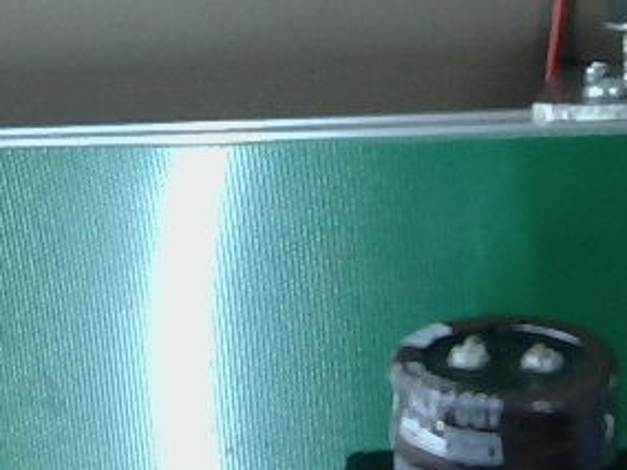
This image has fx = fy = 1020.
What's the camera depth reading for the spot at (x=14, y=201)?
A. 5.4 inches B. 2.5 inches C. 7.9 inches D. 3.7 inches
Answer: C
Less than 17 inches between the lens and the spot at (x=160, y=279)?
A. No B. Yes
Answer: B
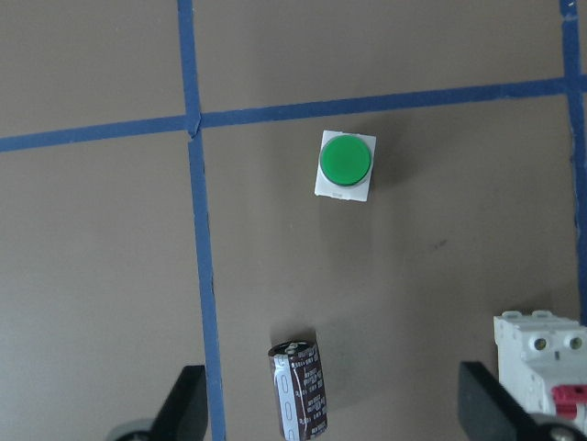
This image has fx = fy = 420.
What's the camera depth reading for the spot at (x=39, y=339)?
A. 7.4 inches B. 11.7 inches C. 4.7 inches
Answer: B
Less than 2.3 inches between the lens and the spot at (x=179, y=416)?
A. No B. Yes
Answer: A
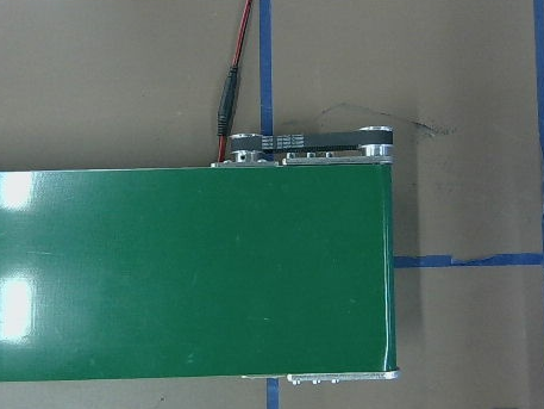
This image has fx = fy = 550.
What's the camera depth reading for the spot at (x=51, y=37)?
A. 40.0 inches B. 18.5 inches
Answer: B
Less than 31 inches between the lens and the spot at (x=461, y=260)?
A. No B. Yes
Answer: B
